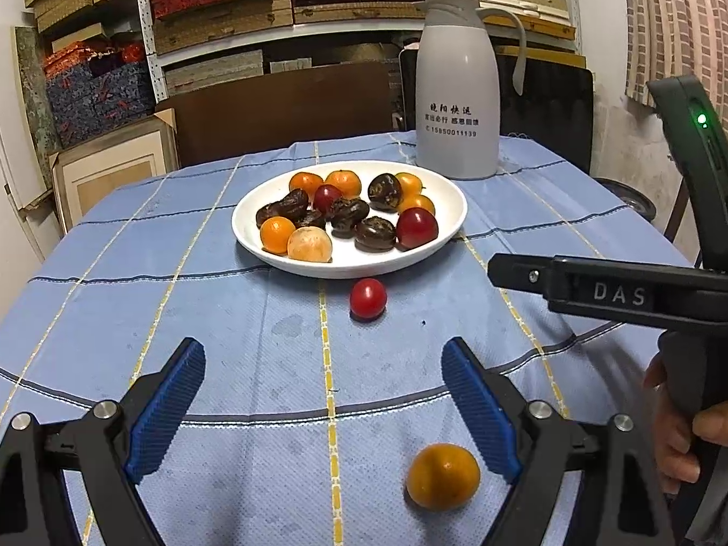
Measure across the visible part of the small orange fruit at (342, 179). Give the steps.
Actual span ≈ 4.2 cm
Endpoints: (332, 172), (360, 192)
Apparent span = √((360 - 332)² + (192 - 172)²) = 34 px
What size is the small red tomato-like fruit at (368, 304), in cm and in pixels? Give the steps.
Actual span ≈ 3.1 cm
Endpoints: (368, 278), (368, 320)
Apparent span = 320 - 278 = 42 px
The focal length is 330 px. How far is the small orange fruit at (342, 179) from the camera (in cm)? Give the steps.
Depth = focal length × actual span / apparent span = 330 × 4.2 / 34 = 40.8 cm
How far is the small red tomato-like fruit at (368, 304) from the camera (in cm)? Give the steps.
Depth = focal length × actual span / apparent span = 330 × 3.1 / 42 = 24.4 cm
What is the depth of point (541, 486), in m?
0.044
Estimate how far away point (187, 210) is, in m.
0.479
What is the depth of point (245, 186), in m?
0.528
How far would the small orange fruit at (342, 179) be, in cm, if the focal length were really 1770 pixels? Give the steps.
Depth = focal length × actual span / apparent span = 1770 × 4.2 / 34 = 218.6 cm
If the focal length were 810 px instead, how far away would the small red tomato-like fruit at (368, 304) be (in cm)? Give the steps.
Depth = focal length × actual span / apparent span = 810 × 3.1 / 42 = 59.8 cm
